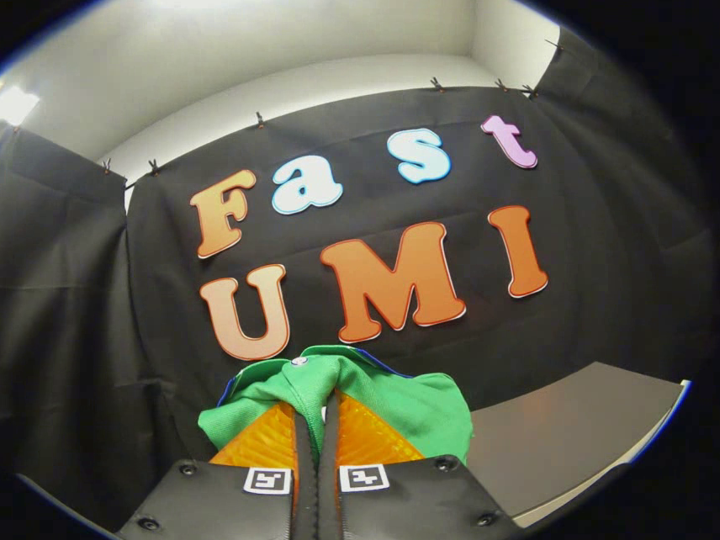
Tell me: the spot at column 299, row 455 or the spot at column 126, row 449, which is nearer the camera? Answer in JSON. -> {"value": "spot at column 299, row 455"}
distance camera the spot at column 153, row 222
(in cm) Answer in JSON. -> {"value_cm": 94.0}
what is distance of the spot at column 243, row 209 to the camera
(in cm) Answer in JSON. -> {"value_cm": 93.9}
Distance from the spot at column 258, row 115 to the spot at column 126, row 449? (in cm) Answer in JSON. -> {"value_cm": 166.9}
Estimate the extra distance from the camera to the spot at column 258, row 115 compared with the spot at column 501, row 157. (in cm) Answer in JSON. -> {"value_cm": 15.9}
